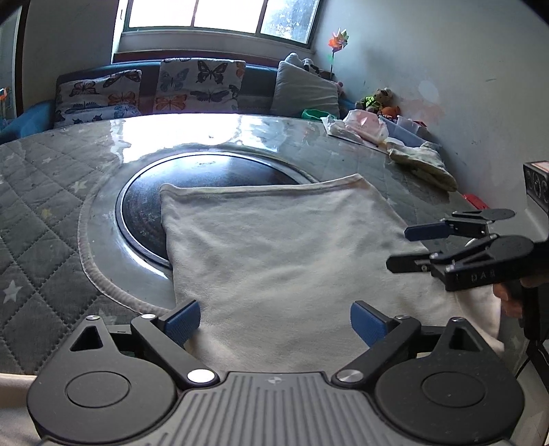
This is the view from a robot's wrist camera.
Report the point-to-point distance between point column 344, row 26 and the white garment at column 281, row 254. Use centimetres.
286.0 cm

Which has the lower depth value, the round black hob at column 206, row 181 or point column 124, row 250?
Point column 124, row 250

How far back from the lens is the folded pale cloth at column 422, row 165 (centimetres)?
50.3 cm

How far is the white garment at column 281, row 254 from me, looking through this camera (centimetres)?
22.9 cm

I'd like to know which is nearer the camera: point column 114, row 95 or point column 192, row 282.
Point column 192, row 282

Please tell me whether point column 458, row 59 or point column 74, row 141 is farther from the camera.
Point column 458, row 59

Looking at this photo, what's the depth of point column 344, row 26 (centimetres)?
187.0 cm

